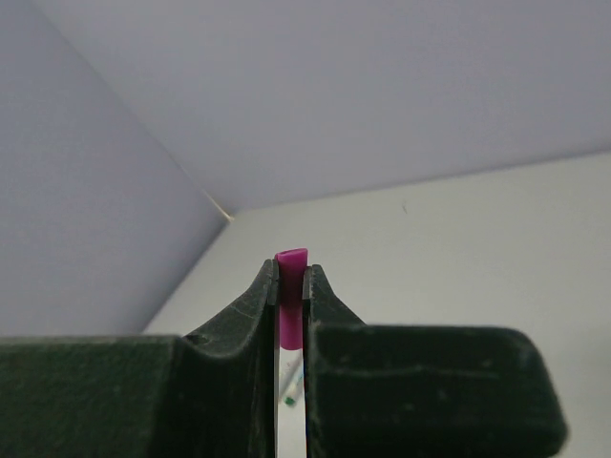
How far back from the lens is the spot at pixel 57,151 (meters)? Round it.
~0.71 meters.
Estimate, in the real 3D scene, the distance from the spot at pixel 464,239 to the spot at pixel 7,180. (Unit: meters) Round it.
~0.76 meters.
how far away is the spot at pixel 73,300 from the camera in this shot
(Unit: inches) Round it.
~28 inches.
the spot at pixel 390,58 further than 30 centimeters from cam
Yes.
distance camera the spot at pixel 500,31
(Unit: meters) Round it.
~0.42 meters.
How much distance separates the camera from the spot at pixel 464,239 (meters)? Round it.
~0.48 meters.
